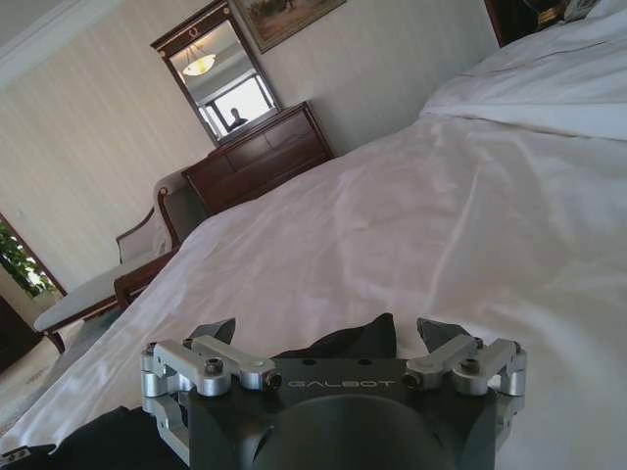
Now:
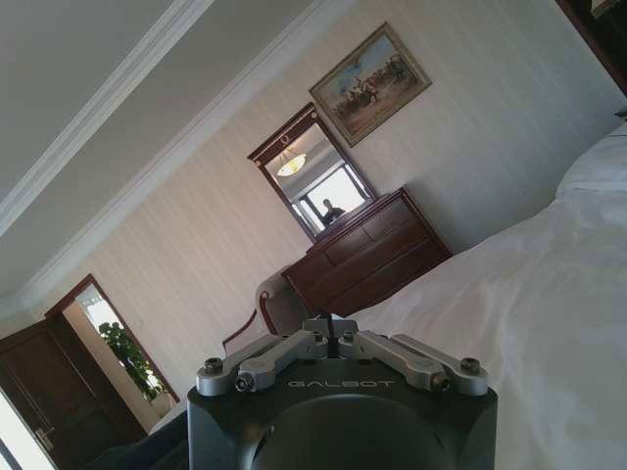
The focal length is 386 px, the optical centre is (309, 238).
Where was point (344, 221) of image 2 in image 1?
[247, 128]
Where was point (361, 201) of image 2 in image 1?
[267, 110]
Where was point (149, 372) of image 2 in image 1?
[30, 269]
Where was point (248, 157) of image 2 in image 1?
[151, 44]
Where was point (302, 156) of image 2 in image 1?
[211, 56]
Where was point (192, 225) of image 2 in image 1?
[83, 112]
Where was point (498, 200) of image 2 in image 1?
[388, 127]
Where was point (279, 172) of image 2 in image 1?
[186, 70]
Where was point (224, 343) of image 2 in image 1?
[118, 239]
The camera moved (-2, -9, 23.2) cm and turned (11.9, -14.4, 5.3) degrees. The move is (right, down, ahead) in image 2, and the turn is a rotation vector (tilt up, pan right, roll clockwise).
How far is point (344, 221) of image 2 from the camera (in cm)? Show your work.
Match in image 1: (247, 128)
Lens distortion: small
Corrected for the turn = (247, 128) rotated by (-11.9, 14.4, -5.3) degrees = (339, 213)
Disparity in y = 213 - 221 = -8 px, too small to triangulate
Depth ≈ 331.2 cm
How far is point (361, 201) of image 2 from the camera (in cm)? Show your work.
Match in image 1: (267, 110)
Lens distortion: small
Corrected for the turn = (267, 110) rotated by (-11.9, 14.4, -5.3) degrees = (357, 194)
Disparity in y = 194 - 201 = -7 px, too small to triangulate
Depth ≈ 327.5 cm
